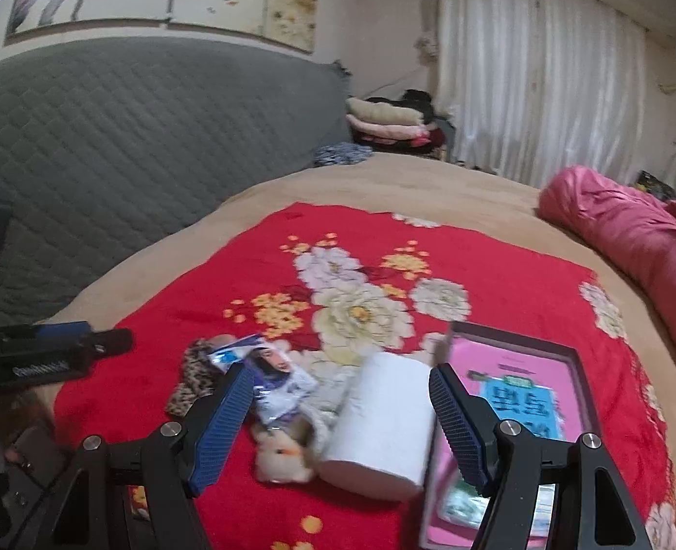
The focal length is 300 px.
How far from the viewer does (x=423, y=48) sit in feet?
6.91

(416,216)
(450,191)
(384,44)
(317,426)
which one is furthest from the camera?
(384,44)

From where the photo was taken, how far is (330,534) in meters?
0.19

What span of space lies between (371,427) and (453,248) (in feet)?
1.69

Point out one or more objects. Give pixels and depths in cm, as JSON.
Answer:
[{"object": "dark-rimmed tray", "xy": [581, 385], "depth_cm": 29.6}, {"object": "packet", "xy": [276, 383], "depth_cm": 27.8}, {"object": "grey quilted headboard", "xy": [130, 135], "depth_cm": 54.1}, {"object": "small plush toy", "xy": [283, 456], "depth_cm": 22.7}, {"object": "leopard cloth", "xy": [193, 378], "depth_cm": 29.5}, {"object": "paper roll", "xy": [383, 427], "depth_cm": 21.6}]

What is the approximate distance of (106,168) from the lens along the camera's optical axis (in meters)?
0.50

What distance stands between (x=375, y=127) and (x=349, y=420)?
6.269 ft

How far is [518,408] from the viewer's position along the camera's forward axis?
0.29 metres

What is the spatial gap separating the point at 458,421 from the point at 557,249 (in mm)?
911

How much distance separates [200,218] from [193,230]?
12.0cm

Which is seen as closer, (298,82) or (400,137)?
(298,82)

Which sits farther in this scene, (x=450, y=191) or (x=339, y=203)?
(x=450, y=191)

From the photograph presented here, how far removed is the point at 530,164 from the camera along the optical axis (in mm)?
2238

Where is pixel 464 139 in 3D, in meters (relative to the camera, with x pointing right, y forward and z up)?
(1.158, 2.393, 1.259)

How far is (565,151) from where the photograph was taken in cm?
203.1

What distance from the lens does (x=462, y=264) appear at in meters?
0.59

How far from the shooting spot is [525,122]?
209.2 cm

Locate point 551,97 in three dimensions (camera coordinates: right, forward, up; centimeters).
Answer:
(189.7, 181.8, 163.1)
